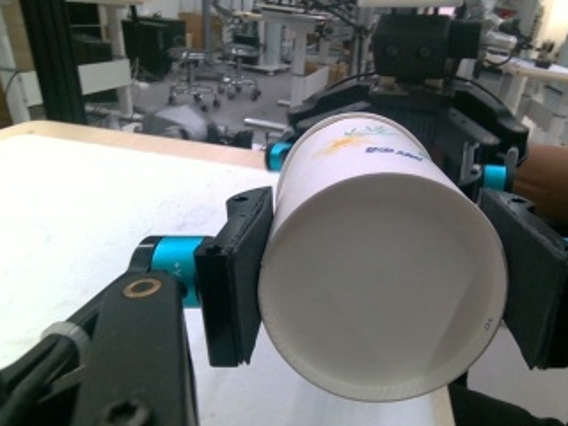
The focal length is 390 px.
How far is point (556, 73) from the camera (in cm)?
241.3
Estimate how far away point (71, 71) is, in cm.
115.3
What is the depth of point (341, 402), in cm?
22.0
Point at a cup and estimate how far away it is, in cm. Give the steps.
Pixel: (382, 293)
Opposite edges: (278, 349), (456, 186)
Size in the image = √((456 - 278)² + (349 - 186)²) = 241 px
Physical size ≈ 5.0 cm
Distance = focal length × physical size / size in the image = 390 × 5.0 / 241 = 8.1 cm
